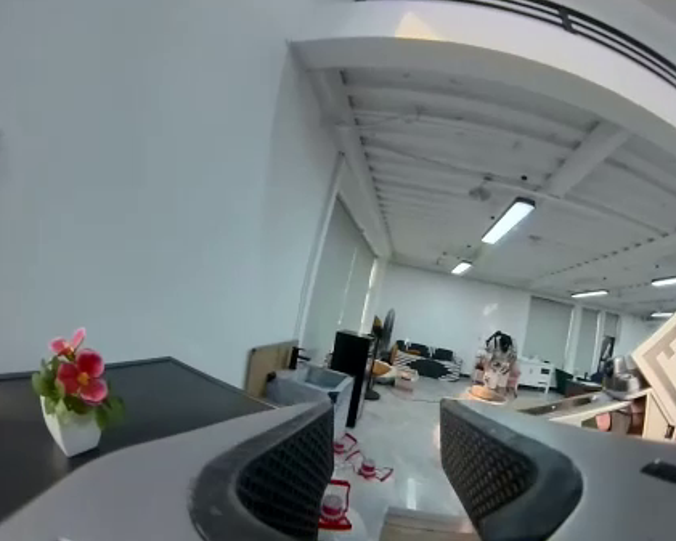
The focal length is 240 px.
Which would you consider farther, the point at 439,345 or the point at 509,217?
the point at 439,345

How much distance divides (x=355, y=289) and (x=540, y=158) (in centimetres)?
354.9

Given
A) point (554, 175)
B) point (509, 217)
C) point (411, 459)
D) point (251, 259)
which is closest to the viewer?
point (251, 259)

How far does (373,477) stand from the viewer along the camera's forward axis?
839mm

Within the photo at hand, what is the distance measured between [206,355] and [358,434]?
2.036 m

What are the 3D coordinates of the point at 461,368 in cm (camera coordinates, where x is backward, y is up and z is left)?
(-491.3, -233.1, -286.1)

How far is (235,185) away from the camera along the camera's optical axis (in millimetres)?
1151

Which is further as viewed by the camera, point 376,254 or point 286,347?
point 376,254

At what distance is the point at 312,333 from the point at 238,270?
5.799 ft

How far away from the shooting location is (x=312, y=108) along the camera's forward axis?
1595 mm

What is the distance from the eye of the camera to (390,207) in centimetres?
362.5

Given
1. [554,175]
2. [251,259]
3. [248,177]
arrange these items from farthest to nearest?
[554,175] → [251,259] → [248,177]

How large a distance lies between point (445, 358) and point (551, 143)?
16.271 feet

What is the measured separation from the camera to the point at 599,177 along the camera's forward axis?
1315 millimetres

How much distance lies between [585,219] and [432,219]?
2.149 metres

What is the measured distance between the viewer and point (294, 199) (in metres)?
1.704

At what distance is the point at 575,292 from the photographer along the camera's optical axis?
393.3cm

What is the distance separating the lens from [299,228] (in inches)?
73.01

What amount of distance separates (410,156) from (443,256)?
10.320ft

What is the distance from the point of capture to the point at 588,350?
379.2cm

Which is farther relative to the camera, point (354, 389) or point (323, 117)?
point (354, 389)

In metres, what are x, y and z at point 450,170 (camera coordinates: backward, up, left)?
(-2.254, 1.068, -1.131)

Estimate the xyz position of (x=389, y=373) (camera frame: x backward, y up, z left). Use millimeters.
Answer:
(-4280, -1969, -935)
